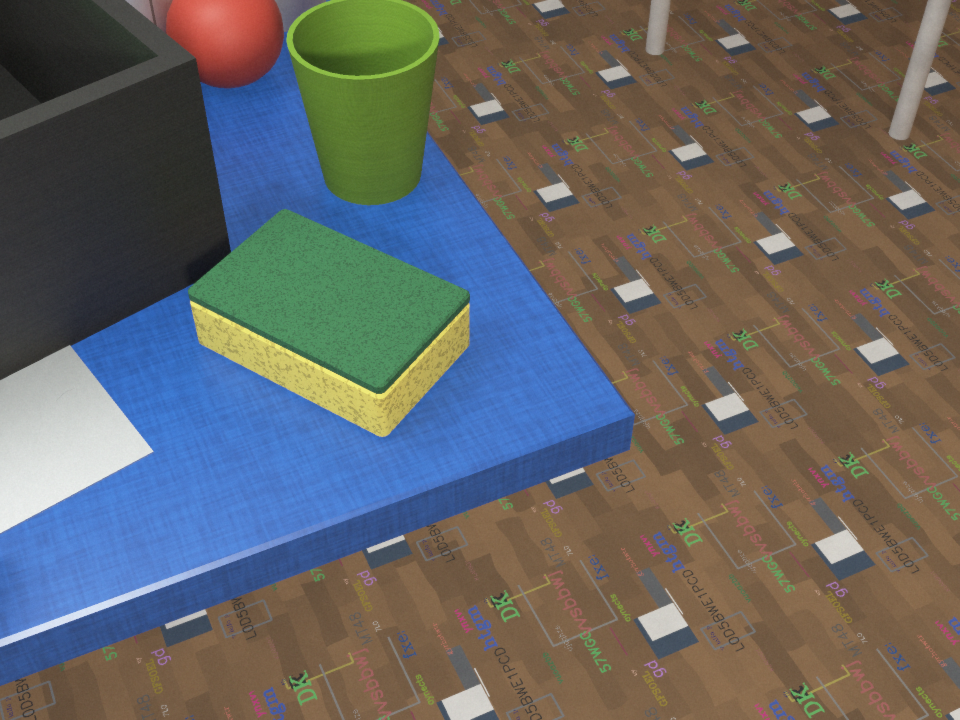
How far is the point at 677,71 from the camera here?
1.846m

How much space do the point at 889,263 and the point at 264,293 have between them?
1168 mm

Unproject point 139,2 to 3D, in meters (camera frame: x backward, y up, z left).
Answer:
(-0.703, 0.200, 0.191)

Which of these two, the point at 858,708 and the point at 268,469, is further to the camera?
the point at 858,708

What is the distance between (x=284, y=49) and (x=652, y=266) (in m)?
0.858

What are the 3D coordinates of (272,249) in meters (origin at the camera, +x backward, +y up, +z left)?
(-0.587, 0.052, 0.097)

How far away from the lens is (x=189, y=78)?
1.801 feet

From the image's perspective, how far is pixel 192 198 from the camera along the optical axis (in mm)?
590

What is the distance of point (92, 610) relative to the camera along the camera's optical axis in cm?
49.5

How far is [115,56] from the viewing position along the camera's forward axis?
58.8cm

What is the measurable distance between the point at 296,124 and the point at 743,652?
0.716 meters

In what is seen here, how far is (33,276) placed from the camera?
554 mm

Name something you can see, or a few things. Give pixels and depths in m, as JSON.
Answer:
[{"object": "sponge", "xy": [332, 320], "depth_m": 0.555}]

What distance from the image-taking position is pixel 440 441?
1.816ft

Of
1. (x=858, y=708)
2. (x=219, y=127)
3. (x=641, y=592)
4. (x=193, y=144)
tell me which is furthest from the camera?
(x=641, y=592)

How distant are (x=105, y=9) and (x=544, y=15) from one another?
1.452 m

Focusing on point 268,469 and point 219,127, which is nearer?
point 268,469

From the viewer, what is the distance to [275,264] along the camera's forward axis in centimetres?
58.0
